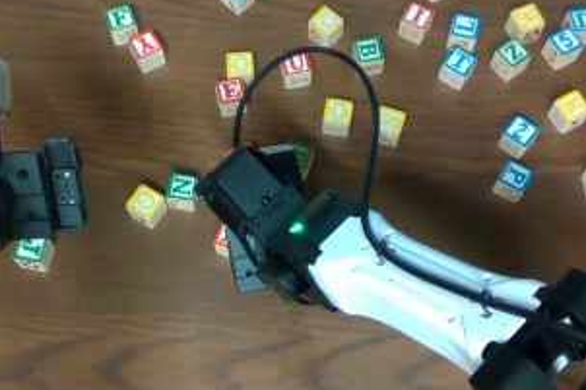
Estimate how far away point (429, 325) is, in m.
0.542
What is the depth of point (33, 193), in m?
0.621
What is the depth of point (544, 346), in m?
0.507
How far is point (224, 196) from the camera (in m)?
0.718
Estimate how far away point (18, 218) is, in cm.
62.9
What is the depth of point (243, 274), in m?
0.825
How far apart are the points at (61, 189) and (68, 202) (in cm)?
1.1
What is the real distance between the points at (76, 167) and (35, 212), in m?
0.044
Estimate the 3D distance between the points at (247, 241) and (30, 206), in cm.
24.9
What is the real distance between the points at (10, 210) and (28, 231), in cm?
2.2
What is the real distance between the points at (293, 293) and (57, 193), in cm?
18.8
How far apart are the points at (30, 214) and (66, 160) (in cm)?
4.7
